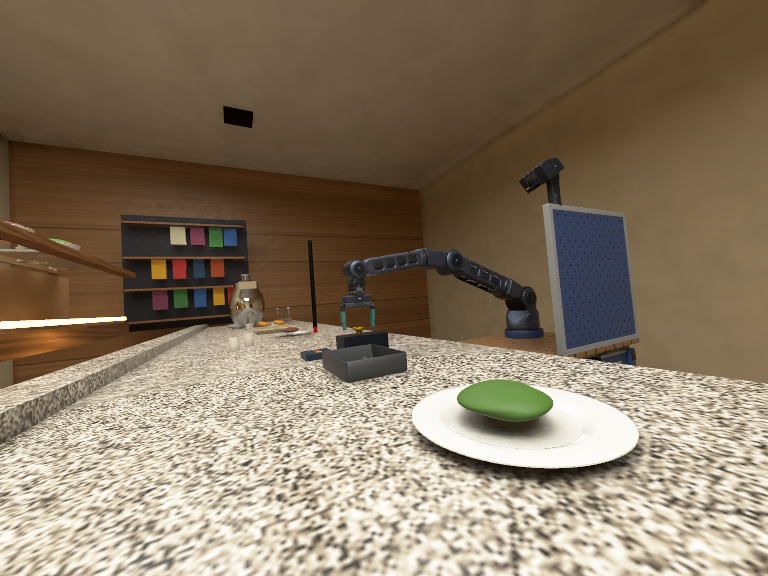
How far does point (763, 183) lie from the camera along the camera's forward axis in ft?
7.796

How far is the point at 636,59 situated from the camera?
3.066m

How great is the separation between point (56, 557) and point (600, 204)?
4388mm

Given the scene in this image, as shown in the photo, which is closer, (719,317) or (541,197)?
(719,317)

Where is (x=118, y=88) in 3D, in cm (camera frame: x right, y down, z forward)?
(-277.6, -208.6, 309.4)

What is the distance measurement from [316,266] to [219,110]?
2689mm

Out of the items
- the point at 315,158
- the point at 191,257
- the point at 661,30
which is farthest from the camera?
the point at 315,158

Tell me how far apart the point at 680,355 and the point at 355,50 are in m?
4.311

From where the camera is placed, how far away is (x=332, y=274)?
18.373 feet

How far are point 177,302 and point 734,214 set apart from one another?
19.387 feet

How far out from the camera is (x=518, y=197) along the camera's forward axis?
4394 millimetres

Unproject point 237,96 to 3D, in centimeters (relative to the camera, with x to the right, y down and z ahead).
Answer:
(-165.3, -216.0, 333.8)

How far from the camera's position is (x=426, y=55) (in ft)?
9.748

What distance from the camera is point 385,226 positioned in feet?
20.310

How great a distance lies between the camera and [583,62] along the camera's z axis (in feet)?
10.573

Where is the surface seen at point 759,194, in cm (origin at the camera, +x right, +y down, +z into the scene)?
(304.1, -75.7, 239.7)

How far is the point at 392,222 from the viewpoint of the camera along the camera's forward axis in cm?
627.4

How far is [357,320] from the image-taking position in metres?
5.758

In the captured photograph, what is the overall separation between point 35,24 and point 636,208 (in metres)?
5.662

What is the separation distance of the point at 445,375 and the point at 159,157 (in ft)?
18.461

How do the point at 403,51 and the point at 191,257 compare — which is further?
the point at 191,257

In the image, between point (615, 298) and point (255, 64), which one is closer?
point (615, 298)

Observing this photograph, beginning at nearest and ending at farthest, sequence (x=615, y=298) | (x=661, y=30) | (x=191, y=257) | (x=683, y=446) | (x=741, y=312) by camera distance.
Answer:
1. (x=683, y=446)
2. (x=615, y=298)
3. (x=741, y=312)
4. (x=661, y=30)
5. (x=191, y=257)
